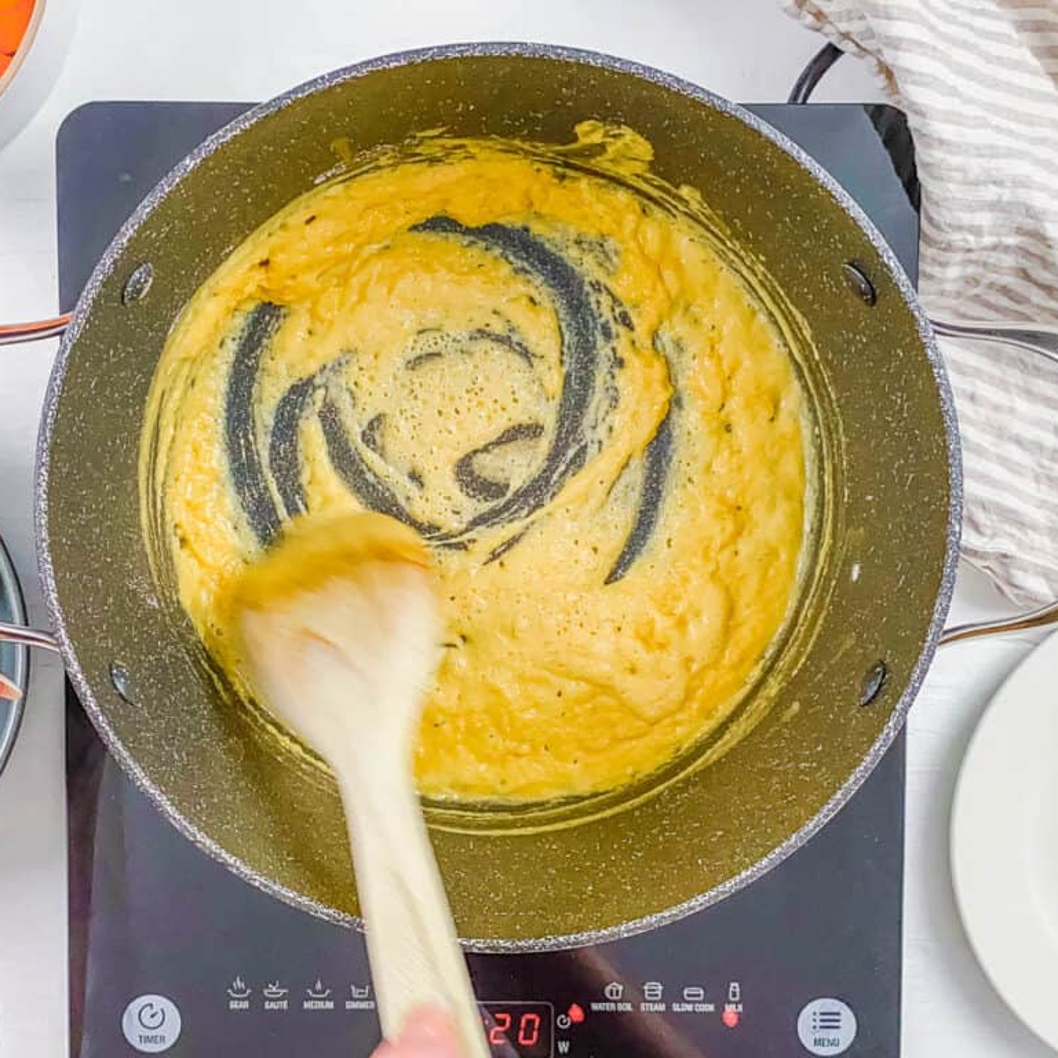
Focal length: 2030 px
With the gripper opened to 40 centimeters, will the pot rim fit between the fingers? Yes.
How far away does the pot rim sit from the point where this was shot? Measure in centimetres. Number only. 61.9
